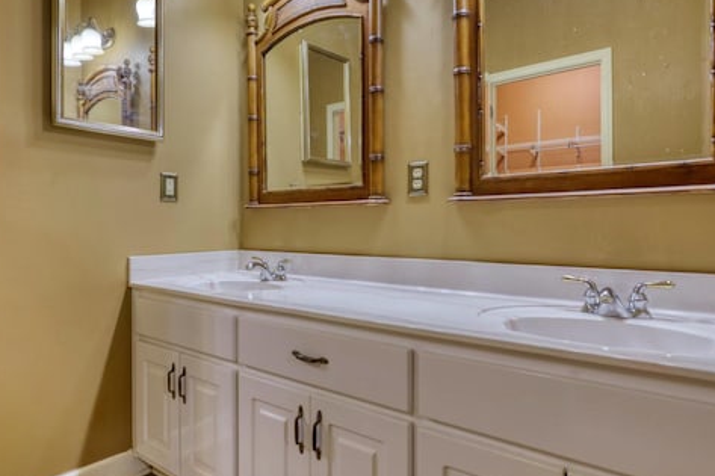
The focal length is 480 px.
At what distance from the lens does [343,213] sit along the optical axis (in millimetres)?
1904

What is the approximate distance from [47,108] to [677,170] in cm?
195

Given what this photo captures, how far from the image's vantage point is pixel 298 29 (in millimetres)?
2012

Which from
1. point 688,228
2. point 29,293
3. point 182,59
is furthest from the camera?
point 182,59

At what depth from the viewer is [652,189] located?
1.28 m

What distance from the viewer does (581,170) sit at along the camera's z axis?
1.39 m

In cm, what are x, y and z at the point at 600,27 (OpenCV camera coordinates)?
(69, -60, 136)

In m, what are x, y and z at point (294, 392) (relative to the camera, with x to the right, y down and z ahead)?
(-0.18, 0.42, 1.32)

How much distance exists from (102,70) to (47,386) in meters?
1.17

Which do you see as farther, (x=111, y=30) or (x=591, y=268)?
(x=111, y=30)

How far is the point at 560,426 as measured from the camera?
0.90m

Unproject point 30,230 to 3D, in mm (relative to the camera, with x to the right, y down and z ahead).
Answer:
(-1102, -26, 1581)

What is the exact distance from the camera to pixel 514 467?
953 mm

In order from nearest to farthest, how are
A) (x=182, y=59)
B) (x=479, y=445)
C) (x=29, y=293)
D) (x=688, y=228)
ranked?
(x=479, y=445) → (x=688, y=228) → (x=29, y=293) → (x=182, y=59)

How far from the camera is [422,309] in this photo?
50.3 inches

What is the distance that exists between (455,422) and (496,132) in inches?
36.4

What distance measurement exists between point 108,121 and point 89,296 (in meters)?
0.66

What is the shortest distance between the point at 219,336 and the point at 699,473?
4.05ft

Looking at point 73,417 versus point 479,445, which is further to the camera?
point 73,417

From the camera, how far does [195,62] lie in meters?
2.05

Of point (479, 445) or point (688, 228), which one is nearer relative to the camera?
point (479, 445)

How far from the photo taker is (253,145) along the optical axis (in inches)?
85.9

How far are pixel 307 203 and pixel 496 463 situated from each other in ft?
4.21
